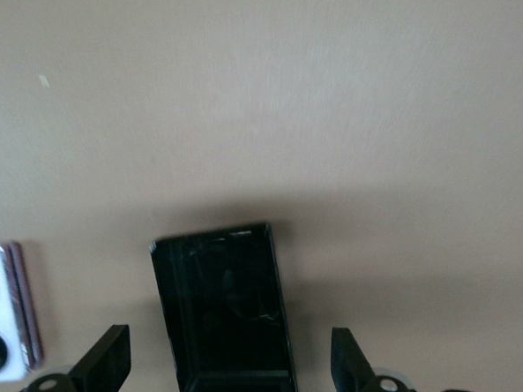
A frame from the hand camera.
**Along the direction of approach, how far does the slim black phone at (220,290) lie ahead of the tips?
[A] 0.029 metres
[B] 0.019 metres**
A

